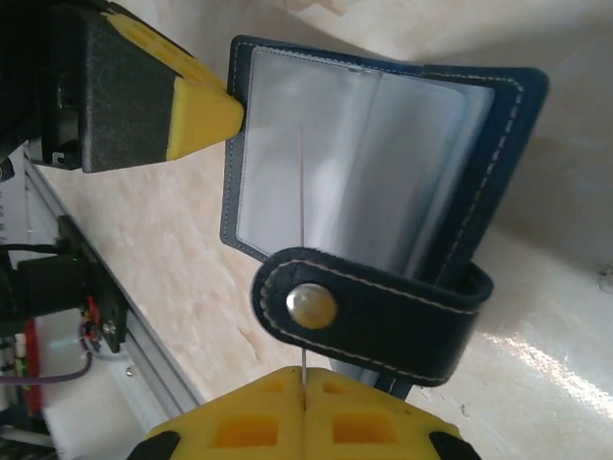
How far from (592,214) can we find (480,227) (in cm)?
3.6

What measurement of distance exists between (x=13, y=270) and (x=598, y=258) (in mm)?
470

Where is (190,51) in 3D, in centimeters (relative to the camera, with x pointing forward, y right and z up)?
(24.8, -7.2, 11.1)

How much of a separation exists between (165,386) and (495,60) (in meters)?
0.35

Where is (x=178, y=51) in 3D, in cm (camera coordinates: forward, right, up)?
(18.2, -5.9, 8.2)

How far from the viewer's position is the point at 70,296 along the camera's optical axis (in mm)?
420

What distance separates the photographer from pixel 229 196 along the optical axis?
0.21 meters

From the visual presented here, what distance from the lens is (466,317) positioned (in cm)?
7.7

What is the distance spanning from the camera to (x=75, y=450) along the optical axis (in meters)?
0.67

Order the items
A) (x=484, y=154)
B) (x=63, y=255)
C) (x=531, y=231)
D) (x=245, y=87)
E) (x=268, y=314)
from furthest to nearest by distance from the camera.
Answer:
(x=63, y=255) → (x=245, y=87) → (x=531, y=231) → (x=484, y=154) → (x=268, y=314)

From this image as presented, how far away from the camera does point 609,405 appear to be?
0.11 metres

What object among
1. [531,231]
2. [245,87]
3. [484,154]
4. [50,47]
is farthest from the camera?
[245,87]

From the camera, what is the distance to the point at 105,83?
0.486 feet

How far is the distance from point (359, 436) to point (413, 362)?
1.8cm

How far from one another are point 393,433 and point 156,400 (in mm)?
360

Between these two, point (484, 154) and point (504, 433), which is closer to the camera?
point (484, 154)

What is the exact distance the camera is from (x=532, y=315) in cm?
12.6

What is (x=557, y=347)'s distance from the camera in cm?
12.2

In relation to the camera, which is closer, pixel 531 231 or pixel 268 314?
pixel 268 314

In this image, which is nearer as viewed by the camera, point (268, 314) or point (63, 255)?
point (268, 314)

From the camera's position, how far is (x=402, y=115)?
13.2 cm

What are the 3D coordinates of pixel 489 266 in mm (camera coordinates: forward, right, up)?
(134, 62, -12)

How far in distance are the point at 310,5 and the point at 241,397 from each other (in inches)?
6.50
